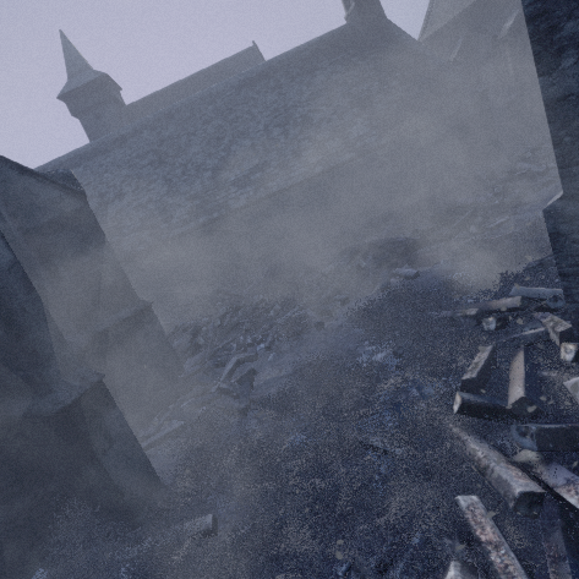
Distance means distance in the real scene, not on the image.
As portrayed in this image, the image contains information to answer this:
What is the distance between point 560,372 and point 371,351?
3.04 m

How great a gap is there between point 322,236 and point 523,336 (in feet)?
41.3

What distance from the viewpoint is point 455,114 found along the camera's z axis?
56.3 feet

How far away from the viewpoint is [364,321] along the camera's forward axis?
8.60 metres

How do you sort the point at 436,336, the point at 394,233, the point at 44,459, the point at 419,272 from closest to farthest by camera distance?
the point at 44,459
the point at 436,336
the point at 419,272
the point at 394,233

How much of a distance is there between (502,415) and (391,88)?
17.7 metres

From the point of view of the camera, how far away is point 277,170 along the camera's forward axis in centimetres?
1746

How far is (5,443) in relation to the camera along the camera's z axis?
4797 mm

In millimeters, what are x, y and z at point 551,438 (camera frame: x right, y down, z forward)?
(2390, 1371, 3821)

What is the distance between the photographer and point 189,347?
32.9 feet

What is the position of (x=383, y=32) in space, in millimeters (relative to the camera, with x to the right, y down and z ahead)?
(4779, -13283, 20556)

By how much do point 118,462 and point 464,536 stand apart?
4036 mm

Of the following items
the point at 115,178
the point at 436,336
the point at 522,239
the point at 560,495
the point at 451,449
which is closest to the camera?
the point at 560,495

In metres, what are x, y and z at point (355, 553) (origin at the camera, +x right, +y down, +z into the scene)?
(0.61, 2.49, 3.77)

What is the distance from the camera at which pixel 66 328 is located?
23.0ft

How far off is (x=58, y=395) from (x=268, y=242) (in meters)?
13.7

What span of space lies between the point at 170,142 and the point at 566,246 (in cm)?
1935

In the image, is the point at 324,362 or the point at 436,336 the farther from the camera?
the point at 324,362

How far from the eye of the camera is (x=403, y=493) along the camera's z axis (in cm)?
419

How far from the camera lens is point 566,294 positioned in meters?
4.83

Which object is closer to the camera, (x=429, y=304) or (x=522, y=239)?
(x=429, y=304)

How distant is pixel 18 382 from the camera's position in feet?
15.4
